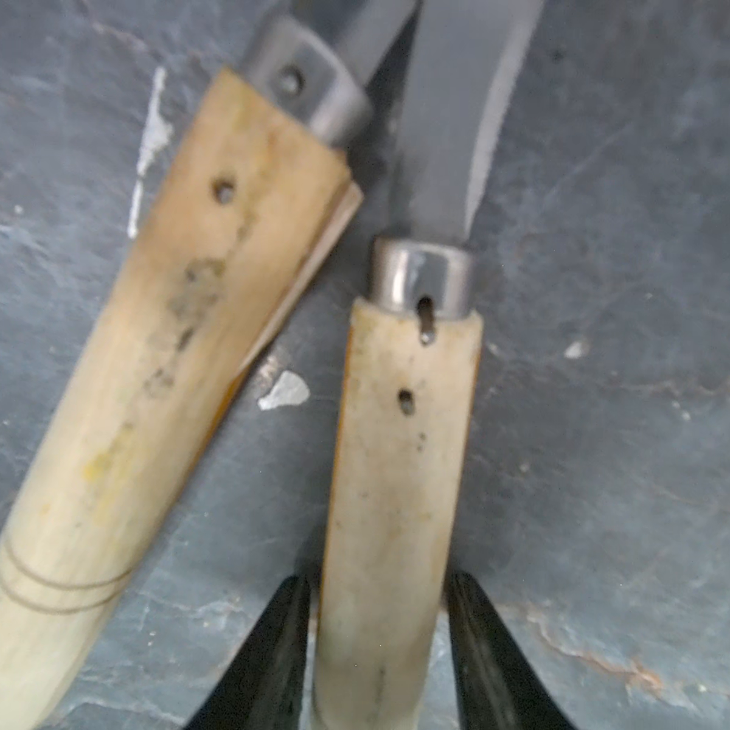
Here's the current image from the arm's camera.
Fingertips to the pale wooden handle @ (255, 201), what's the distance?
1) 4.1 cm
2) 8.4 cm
2
